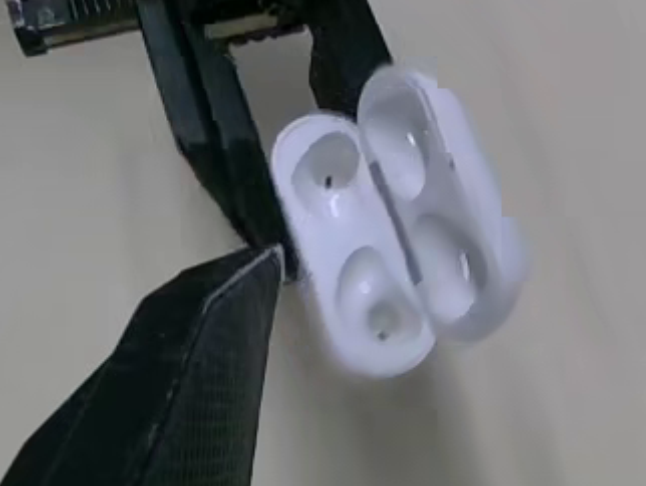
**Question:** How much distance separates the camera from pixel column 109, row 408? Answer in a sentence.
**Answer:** Pixel column 109, row 408 has a depth from the camera of 7.0 centimeters.

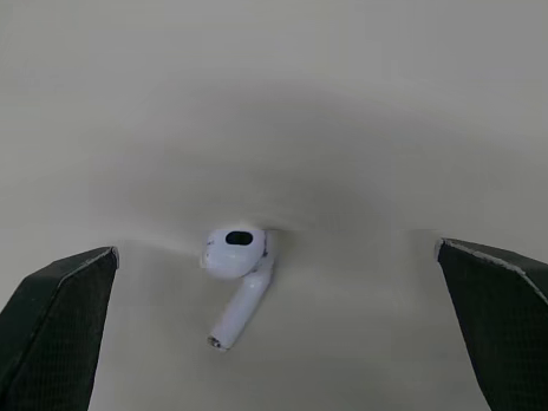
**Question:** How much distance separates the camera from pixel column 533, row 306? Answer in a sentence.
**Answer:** Pixel column 533, row 306 has a depth from the camera of 7.2 centimeters.

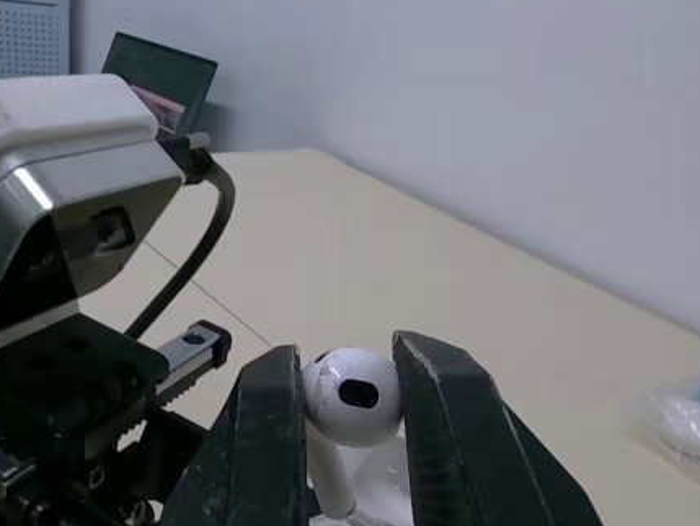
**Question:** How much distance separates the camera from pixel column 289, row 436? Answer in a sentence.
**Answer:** Pixel column 289, row 436 has a depth from the camera of 7.1 centimeters.

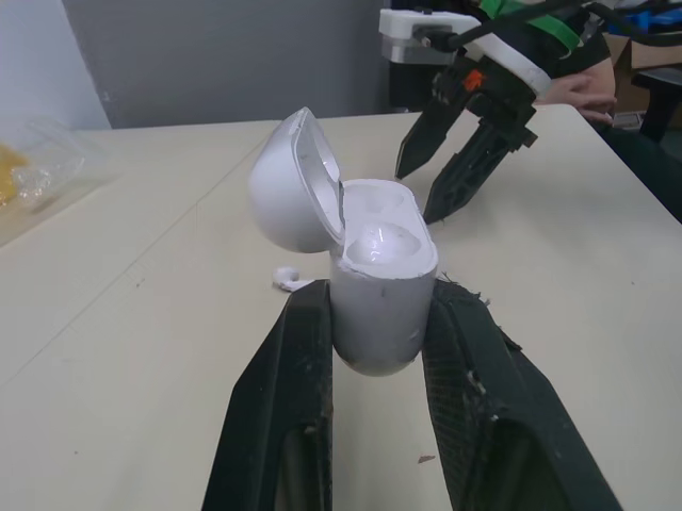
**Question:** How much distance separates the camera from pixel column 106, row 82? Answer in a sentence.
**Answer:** Pixel column 106, row 82 has a depth from the camera of 79.5 centimeters.

